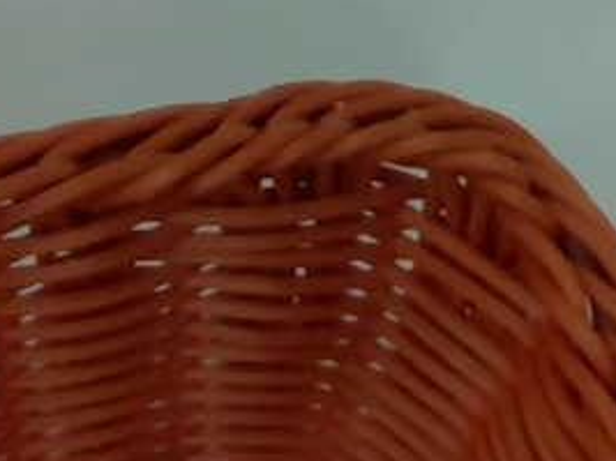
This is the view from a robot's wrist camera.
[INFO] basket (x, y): (333, 422)
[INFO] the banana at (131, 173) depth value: not in this picture
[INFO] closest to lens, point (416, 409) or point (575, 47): point (416, 409)
